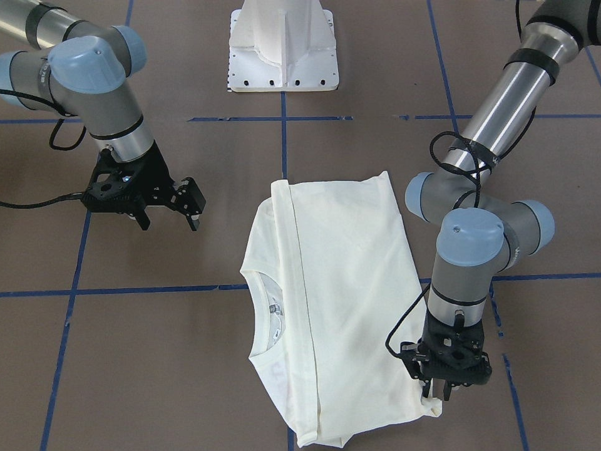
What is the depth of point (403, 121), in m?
1.01
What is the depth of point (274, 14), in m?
0.92
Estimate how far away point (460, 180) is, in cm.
67.4
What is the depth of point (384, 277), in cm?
83.6
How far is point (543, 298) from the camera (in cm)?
84.6
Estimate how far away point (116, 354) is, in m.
0.77
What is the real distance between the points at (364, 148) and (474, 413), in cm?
57.4
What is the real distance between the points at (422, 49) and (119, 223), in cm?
84.8
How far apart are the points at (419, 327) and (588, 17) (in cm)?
56.2
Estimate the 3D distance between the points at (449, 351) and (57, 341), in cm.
67.4
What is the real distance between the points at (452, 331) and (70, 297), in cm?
68.3
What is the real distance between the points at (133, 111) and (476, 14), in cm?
100.6
